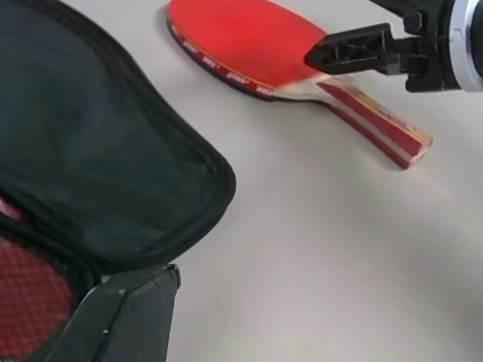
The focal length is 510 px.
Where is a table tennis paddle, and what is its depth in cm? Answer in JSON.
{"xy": [249, 40], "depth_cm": 41.0}
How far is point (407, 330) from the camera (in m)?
0.269
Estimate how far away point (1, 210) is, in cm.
21.2
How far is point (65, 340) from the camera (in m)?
0.066
